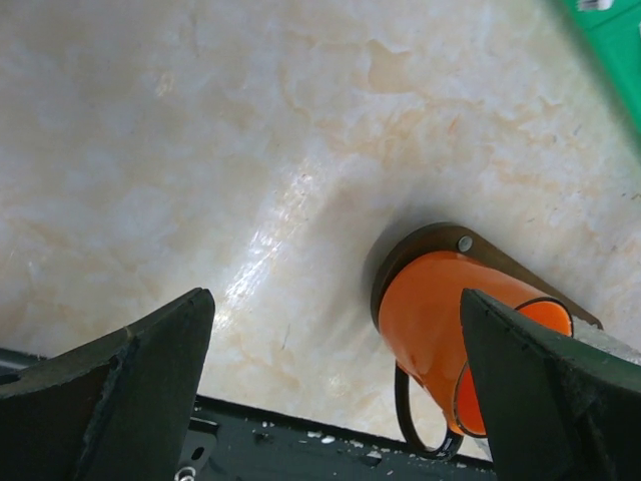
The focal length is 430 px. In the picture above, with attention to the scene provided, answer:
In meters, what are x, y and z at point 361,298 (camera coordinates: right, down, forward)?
(0.030, 0.042, 0.318)

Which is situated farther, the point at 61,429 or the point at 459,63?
the point at 459,63

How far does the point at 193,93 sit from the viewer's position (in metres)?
0.225

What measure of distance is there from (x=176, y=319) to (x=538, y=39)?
31.1 centimetres

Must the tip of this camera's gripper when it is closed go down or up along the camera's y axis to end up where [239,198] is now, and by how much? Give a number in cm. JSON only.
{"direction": "up", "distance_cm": 4.4}

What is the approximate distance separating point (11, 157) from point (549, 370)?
23.4 cm

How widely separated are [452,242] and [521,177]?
0.096 m

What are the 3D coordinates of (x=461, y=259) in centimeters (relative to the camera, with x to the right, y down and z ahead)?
(9.2, 1.2, 27.8)

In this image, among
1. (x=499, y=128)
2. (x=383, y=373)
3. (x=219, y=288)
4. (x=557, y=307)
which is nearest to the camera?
(x=557, y=307)

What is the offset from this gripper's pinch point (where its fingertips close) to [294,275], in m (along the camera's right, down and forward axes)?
(-0.022, 0.004, 0.139)

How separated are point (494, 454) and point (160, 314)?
9.7 cm

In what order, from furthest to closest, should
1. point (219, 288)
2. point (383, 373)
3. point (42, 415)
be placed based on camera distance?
point (383, 373), point (219, 288), point (42, 415)

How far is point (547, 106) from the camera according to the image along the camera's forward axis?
0.324 m

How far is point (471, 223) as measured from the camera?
33.5cm

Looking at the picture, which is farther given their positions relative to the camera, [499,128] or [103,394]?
[499,128]

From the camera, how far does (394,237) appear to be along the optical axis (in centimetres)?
31.0

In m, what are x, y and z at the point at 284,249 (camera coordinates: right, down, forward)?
(-0.023, 0.005, 0.279)

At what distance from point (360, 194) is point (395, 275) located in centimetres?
5.8

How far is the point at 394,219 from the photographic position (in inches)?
11.99

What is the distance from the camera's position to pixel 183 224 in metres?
0.247

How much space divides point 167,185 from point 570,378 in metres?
0.212

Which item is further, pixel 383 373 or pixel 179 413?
pixel 383 373

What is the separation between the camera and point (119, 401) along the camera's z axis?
0.086 meters

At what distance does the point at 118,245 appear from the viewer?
0.778 ft

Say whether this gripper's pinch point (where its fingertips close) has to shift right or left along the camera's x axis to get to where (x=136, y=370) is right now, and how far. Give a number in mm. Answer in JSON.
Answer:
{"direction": "left", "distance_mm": 44}

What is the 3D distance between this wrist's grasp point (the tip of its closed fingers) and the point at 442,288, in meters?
0.121

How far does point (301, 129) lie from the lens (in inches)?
10.02
